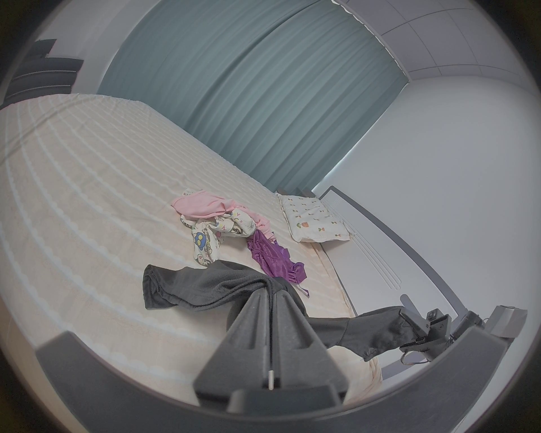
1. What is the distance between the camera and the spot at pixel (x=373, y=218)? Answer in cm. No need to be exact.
85 cm
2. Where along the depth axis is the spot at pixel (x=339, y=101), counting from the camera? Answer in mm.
1275 mm
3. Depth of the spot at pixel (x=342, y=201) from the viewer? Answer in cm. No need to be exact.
118 cm
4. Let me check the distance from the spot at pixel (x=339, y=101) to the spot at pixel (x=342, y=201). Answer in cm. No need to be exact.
117 cm
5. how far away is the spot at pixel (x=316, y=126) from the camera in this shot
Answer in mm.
1426 mm
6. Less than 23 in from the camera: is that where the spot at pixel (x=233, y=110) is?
no
